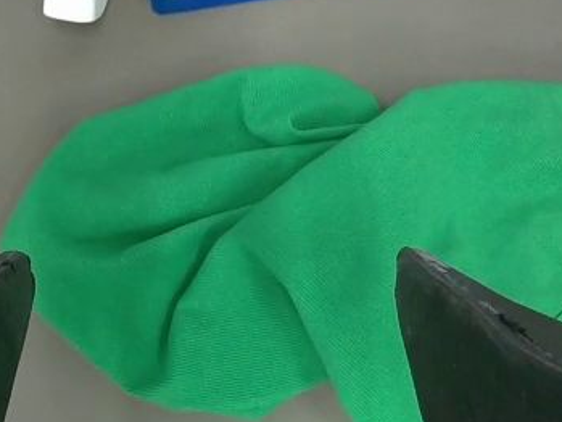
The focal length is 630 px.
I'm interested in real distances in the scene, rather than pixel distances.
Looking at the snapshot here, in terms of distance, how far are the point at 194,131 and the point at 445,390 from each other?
0.785ft

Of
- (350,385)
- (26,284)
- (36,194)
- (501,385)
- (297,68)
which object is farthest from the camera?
(297,68)

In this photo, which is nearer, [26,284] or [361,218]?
[26,284]

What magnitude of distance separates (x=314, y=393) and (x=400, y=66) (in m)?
0.188

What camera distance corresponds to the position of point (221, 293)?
304 mm

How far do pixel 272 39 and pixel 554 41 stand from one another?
164 millimetres

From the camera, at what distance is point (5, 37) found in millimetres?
352

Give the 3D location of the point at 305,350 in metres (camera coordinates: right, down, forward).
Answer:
(0.011, 0.066, 0.306)

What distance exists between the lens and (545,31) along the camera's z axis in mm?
382

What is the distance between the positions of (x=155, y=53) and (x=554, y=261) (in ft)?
0.778

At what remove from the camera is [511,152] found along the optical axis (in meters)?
0.320

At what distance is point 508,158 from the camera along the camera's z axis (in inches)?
12.53

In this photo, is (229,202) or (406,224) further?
(229,202)

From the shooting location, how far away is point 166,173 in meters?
0.316

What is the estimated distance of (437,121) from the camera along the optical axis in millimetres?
309

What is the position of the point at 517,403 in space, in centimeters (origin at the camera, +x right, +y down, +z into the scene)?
(3.3, 2.7, 9.4)

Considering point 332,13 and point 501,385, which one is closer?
point 501,385

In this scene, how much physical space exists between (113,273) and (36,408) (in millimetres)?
87

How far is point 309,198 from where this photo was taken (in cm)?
28.9

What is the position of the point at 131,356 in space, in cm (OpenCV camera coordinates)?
(-7.5, 7.3, 31.1)

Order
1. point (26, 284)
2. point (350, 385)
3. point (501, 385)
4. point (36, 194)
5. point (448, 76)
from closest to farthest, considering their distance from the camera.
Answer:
point (501, 385) < point (26, 284) < point (350, 385) < point (36, 194) < point (448, 76)

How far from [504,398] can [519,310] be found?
0.058ft

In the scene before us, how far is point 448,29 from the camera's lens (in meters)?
0.377
